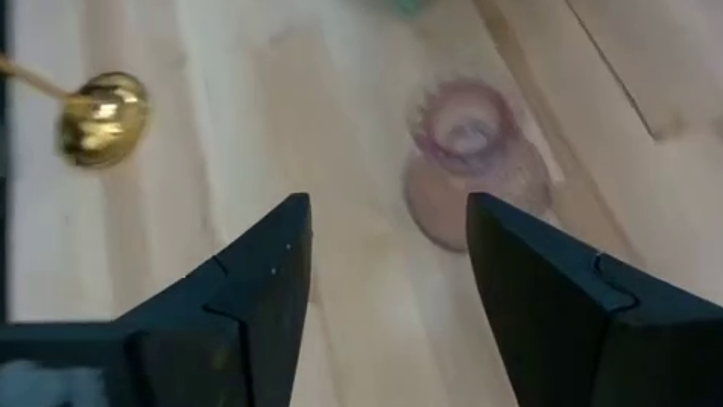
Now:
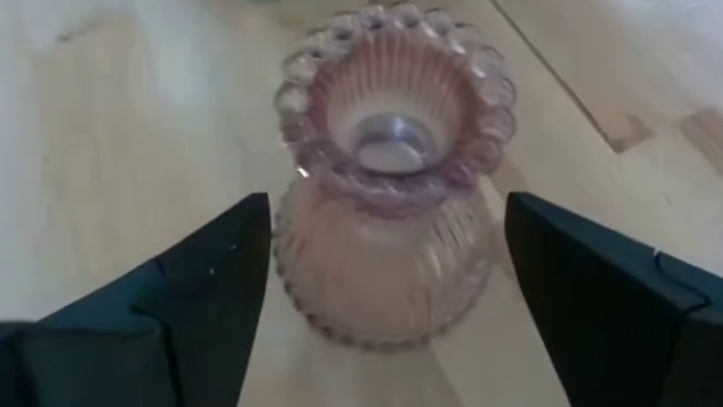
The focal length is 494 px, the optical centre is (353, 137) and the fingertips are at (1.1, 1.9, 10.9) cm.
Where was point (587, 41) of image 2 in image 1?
[650, 51]
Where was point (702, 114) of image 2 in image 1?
out of view
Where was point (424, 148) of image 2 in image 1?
[485, 142]
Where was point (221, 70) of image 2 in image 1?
[375, 67]
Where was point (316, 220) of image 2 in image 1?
[428, 175]
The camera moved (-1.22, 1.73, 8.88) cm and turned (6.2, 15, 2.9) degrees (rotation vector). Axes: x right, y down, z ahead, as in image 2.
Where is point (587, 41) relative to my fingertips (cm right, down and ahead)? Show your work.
Match in image 1: (650, 51)
Lens distortion: small
With the camera's turn undone = (650, 51) rotated by (-6.2, -15, -2.9) degrees = (489, 102)
Parallax in x = 489 - 587 = -98 px
Pixels from centre = 489 - 353 = 136 px
Depth = (focal length * move right - pixels from centre * move ahead) / parallax = (494 * (-1.22) - 136 * 8.88) / (-98) = (-602.68 - 1207.68) / (-98) = -1810.36 / (-98) = 18.5 cm
Right of the camera = (x - centre x) * depth / focal length = (587 - 353) * 18.5 / 494 = 8.8 cm
Down from the camera = (y - centre y) * depth / focal length = (41 - 137) * 18.5 / 494 = -3.6 cm
From the fingertips = (right, down, depth) - fingertips = (8.8, -3.6, 18.5) - (1.1, 1.9, 10.9) = (7.7, -5.5, 7.6) cm
Between the fingers? no
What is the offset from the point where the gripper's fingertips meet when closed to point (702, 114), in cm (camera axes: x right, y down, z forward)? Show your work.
Match in image 1: out of view, so can't triangulate
Estimated depth: about 17.4 cm
Right of the camera: about 12.5 cm
Down from the camera: about -0.8 cm
From the fingertips = (right, down, depth) - fingertips = (12.5, -0.8, 17.4) - (1.1, 1.9, 10.9) = (11.4, -2.7, 6.5) cm
Between the fingers? no
